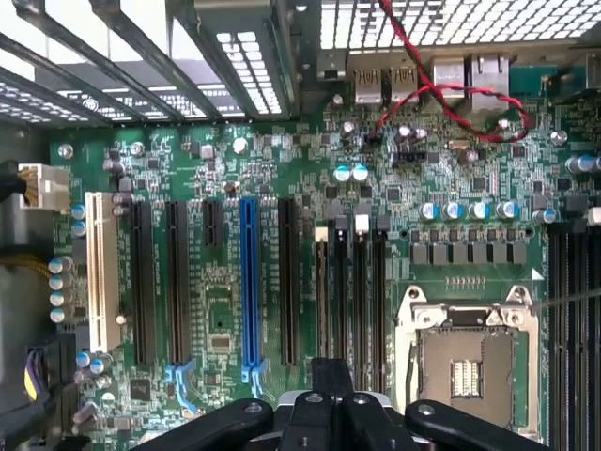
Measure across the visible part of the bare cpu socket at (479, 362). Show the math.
Real size ≈ 7.7 cm
Endpoints: (395, 362), (538, 362)
Size in the image = 538 - 395 = 143 px
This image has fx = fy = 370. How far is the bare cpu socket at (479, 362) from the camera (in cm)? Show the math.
Distance from the camera = focal length · real size / size in the image = 370 · 7.7 / 143 = 19.9 cm
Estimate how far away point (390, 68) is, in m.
0.183
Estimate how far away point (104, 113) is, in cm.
18.6
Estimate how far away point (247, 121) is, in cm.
20.5
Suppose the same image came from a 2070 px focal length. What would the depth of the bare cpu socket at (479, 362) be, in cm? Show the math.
Distance from the camera = focal length · real size / size in the image = 2070 · 7.7 / 143 = 111.5 cm
